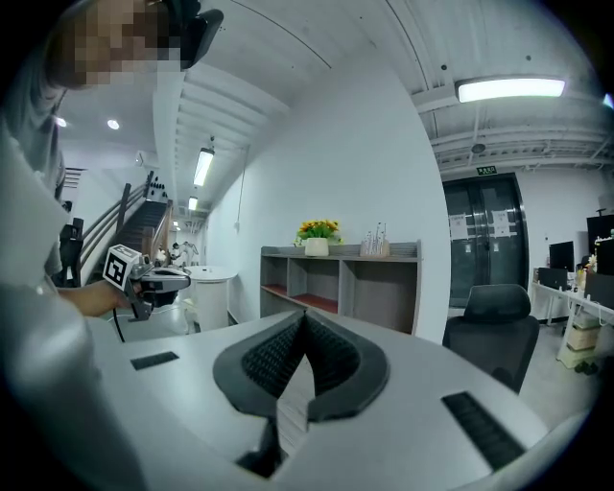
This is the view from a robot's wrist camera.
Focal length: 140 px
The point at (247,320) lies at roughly 1361 mm from the camera.
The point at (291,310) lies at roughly 799 mm from the camera.
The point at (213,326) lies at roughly 1129 mm from the camera.
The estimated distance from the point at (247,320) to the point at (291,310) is 892 mm.
